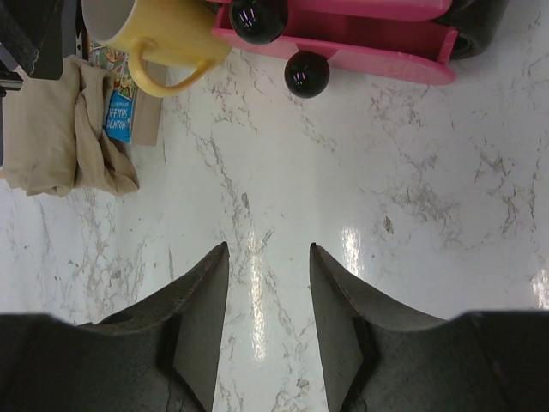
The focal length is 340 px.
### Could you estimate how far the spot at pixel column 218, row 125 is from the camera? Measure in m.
Approximately 0.320m.

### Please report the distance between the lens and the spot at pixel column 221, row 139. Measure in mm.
319mm.

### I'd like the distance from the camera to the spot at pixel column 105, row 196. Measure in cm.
It's roughly 44.1cm from the lens.

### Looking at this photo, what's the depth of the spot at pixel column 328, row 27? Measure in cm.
Roughly 23.1cm.

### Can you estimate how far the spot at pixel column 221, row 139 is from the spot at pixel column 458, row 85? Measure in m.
Roughly 0.199m in a straight line.

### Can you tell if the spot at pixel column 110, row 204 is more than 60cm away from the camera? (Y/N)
N

